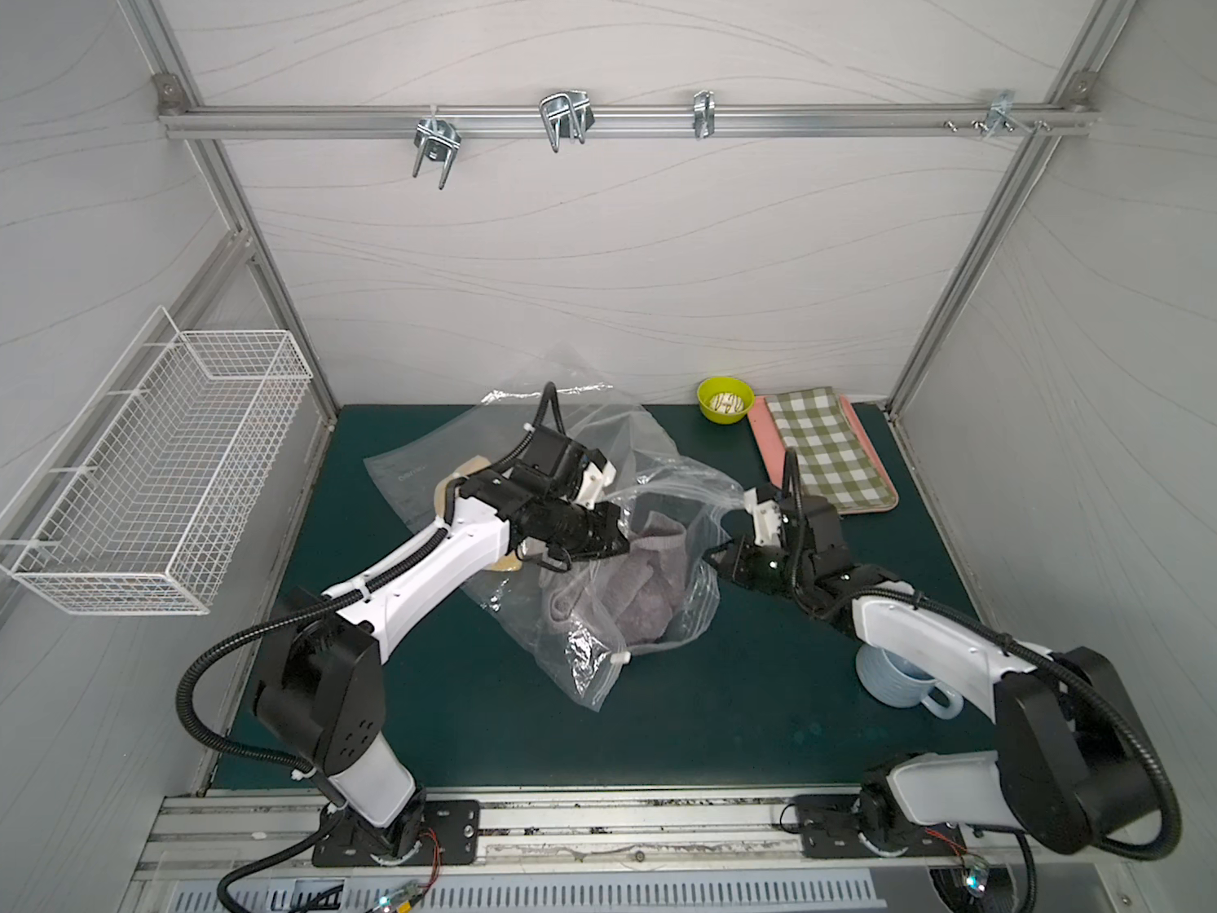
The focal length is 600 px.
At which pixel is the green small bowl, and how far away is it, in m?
(723, 399), 1.213 m
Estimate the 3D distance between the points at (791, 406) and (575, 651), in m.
0.720
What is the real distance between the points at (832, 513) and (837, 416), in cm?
58.9
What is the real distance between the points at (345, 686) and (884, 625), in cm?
50.0
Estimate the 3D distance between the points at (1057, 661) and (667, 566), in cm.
48.6
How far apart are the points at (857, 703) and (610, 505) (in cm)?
48.3
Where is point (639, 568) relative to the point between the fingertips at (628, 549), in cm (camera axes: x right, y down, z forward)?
1.8, 3.3, 3.1
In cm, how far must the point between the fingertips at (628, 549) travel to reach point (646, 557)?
5.3
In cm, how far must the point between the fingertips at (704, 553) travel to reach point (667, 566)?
6.0
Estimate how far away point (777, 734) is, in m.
0.833
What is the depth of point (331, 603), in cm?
45.6
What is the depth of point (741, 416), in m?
1.205
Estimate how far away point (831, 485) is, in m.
1.108
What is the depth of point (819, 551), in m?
0.693
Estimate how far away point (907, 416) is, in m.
1.269
